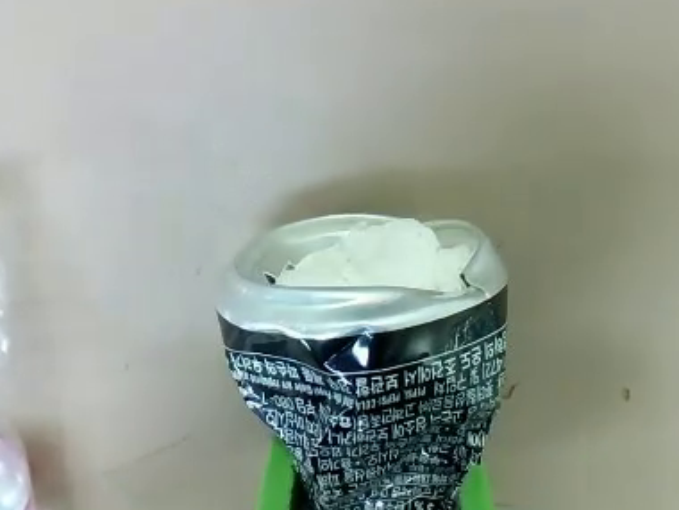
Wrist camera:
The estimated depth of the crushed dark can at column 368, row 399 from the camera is 4.2 inches.
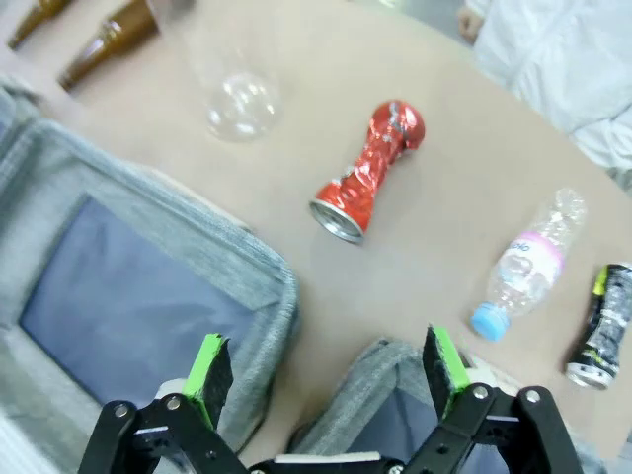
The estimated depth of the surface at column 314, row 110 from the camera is 13.5 inches.
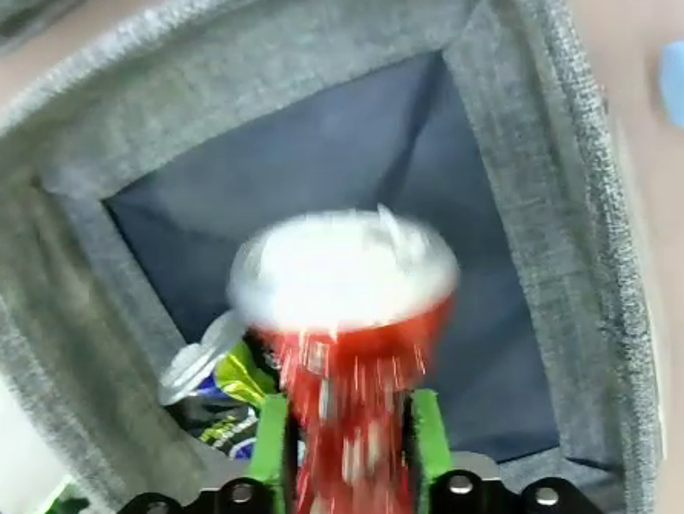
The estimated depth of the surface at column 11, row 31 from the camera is 7.4 inches.
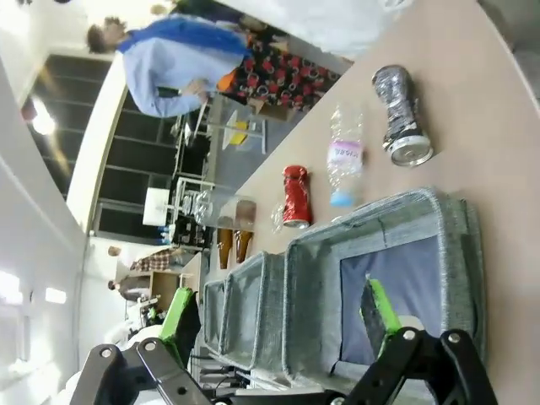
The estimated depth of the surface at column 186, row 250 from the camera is 210.6 inches.
